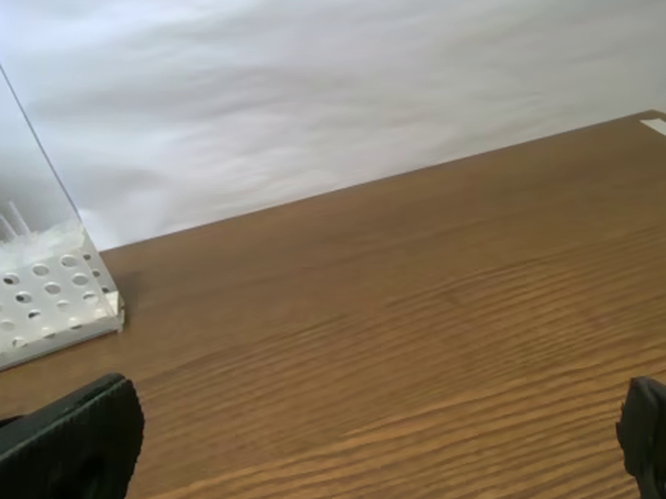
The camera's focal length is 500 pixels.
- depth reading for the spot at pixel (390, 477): 28 cm
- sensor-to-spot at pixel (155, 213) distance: 63 cm
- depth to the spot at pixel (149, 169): 60 cm
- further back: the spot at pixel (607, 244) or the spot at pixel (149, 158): the spot at pixel (149, 158)
